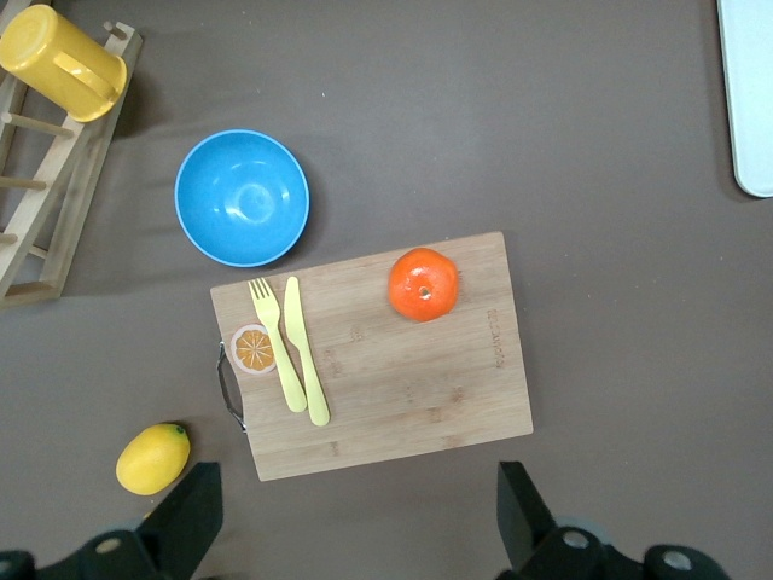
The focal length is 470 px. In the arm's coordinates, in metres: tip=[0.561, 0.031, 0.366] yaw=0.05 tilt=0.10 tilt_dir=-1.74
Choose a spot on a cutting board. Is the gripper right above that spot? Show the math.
Cutting board: at (436, 386)
Going straight down, the gripper lands at: (387, 292)
Error right in the picture ~ 0.054 m
Error up in the picture ~ -0.108 m
Picture right, in the arm's axes = (cos(yaw), sin(yaw)) = (cos(0.05), sin(0.05)) = (0.999, 0.050)
Picture up, in the arm's axes = (-sin(yaw), cos(yaw)) = (-0.050, 0.999)
Move = error right * picture right + error up * picture up = 0.054 * (0.999, 0.050) + (-0.108) * (-0.050, 0.999) = (0.059, -0.105) m
New position = tip + move = (0.561, 0.031) + (0.059, -0.105) = (0.620, -0.074) m
Distance to move = sqrt(0.059**2 + (-0.105)**2) = 0.120 m
Lined up (within 0.02 m)? 0.120 >= 0.02, so no
